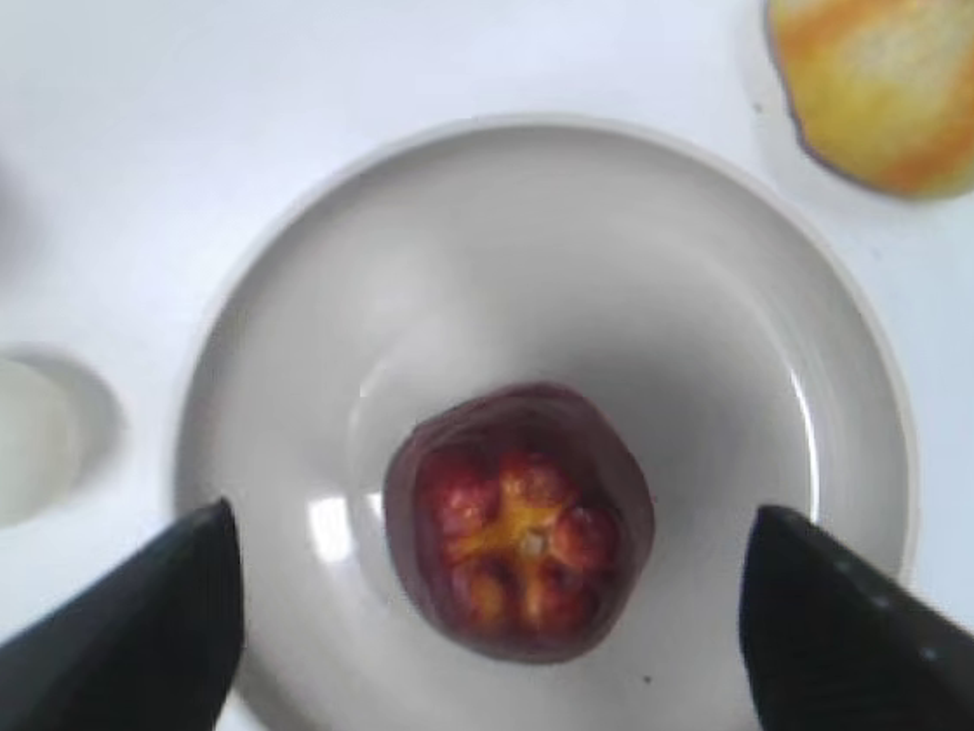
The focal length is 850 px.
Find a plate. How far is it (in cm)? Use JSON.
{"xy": [820, 352], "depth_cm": 26.6}
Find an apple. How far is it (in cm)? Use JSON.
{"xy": [519, 545], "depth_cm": 18.3}
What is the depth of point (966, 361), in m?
0.274
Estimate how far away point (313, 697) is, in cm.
25.3
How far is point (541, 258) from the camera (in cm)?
26.5
